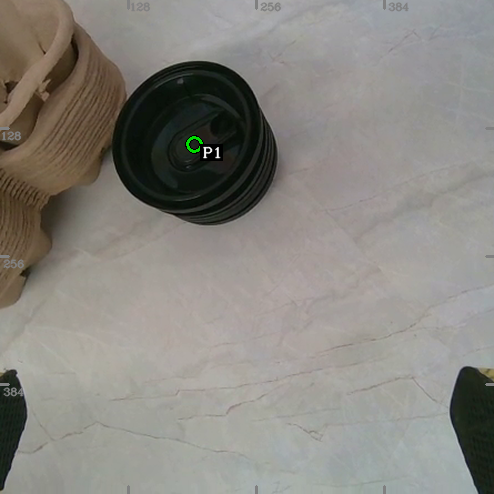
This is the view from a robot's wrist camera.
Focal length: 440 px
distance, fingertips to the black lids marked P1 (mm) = 191
